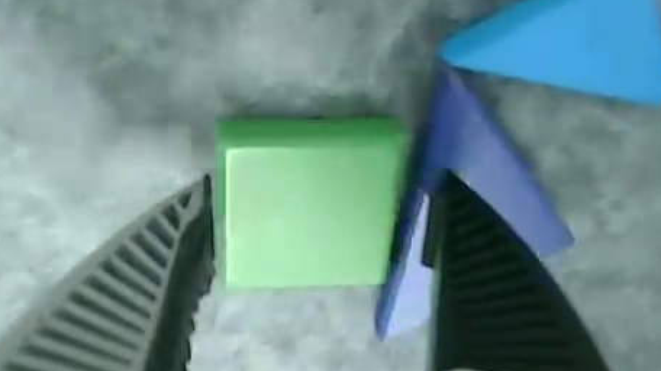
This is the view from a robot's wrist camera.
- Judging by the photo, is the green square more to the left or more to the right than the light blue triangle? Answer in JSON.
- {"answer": "left"}
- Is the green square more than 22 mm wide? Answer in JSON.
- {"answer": true}
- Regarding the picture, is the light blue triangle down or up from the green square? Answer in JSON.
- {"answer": "up"}
